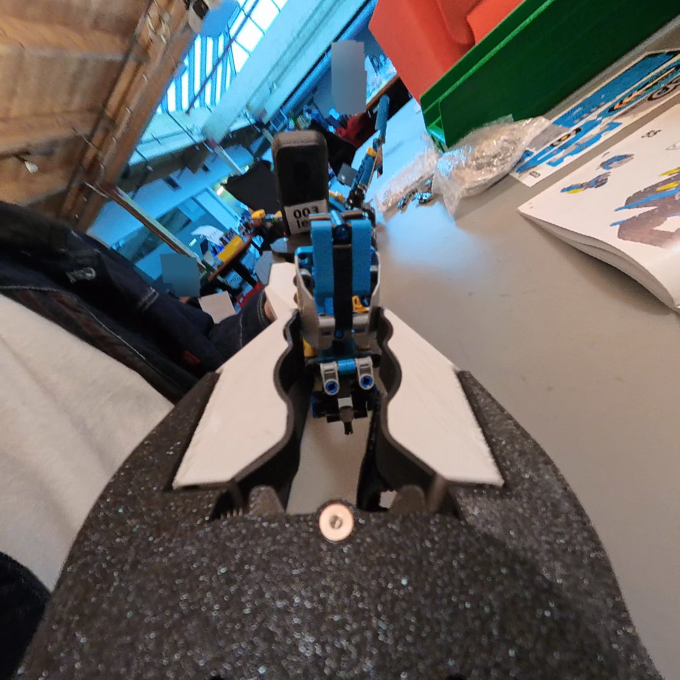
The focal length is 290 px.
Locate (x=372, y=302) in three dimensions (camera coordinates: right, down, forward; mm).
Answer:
(15, -17, 131)

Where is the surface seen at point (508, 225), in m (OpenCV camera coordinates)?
(0.168, -0.114, 0.286)

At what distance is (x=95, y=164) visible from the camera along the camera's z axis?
4938mm

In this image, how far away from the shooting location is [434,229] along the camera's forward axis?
38.3 cm

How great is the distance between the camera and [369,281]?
0.412ft

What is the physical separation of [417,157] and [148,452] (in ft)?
2.123

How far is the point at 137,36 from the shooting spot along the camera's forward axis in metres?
3.863

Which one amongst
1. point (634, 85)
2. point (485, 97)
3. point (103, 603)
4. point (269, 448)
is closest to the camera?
point (103, 603)

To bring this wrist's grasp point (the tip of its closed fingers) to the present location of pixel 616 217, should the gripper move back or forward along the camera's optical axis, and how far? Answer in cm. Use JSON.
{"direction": "forward", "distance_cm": 3.0}

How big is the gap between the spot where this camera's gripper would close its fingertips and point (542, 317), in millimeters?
146

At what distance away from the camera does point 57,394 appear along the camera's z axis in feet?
0.815

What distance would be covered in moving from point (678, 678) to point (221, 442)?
155 mm

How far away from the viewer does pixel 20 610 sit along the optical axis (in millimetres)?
171

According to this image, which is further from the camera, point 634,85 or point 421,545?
point 634,85

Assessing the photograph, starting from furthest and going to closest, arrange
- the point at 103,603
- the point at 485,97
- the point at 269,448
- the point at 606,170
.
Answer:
the point at 485,97 > the point at 606,170 > the point at 269,448 > the point at 103,603

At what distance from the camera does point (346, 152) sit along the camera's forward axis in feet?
9.358

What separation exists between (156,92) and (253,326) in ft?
19.666

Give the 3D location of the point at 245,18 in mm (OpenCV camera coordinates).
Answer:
(-1549, -5269, 4682)

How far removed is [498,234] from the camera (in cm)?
28.6

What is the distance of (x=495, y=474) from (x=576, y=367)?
0.141 m

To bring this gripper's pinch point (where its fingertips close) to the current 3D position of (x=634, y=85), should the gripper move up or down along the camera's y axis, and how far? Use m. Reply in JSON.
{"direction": "up", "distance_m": 0.247}

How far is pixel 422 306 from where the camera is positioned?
29.2 centimetres

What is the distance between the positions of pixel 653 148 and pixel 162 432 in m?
0.356

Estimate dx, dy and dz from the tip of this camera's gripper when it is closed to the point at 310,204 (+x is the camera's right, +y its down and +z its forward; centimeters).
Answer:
(-2.6, -10.9, 10.8)

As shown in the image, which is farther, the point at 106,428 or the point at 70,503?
the point at 106,428

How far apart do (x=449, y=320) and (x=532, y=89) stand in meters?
0.364

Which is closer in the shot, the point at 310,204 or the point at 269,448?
the point at 269,448
